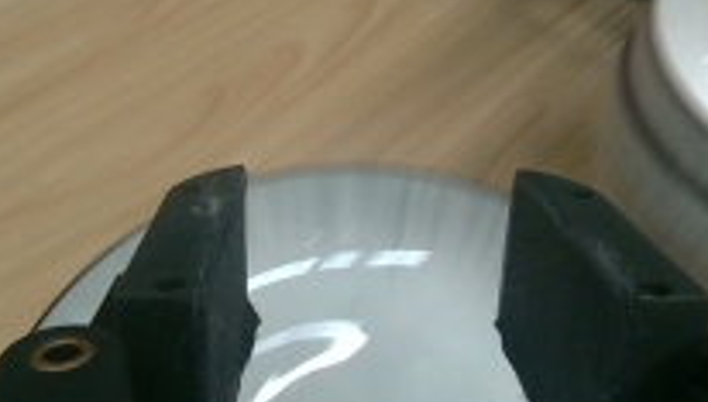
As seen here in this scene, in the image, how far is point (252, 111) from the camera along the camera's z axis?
0.284 m

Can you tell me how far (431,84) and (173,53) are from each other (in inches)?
4.16

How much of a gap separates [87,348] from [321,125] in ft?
0.717

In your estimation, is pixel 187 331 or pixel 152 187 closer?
pixel 187 331

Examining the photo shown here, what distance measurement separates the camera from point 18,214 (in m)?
0.240

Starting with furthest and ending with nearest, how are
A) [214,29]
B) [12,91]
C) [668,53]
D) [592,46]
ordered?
1. [592,46]
2. [214,29]
3. [12,91]
4. [668,53]

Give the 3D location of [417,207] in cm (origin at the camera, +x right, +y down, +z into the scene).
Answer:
(1.8, 0.2, 21.9)

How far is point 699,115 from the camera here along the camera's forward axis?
0.186m

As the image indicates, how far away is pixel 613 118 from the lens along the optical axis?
221 millimetres

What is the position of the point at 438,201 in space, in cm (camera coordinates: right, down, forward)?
(2.4, 0.0, 21.8)

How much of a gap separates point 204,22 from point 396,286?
0.518 ft

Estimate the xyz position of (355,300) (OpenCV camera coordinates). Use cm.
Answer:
(0.0, 2.9, 21.8)

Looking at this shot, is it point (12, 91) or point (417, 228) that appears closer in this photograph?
point (417, 228)

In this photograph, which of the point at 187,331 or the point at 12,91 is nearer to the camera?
the point at 187,331

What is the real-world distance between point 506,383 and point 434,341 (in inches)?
0.90

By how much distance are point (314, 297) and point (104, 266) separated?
0.061m

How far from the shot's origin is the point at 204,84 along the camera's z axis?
29.1 cm

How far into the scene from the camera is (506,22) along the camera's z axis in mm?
339

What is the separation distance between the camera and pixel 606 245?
0.279ft

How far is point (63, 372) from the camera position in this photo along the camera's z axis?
66mm

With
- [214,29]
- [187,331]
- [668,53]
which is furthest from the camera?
[214,29]

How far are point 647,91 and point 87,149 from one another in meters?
0.183

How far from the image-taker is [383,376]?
0.208 m
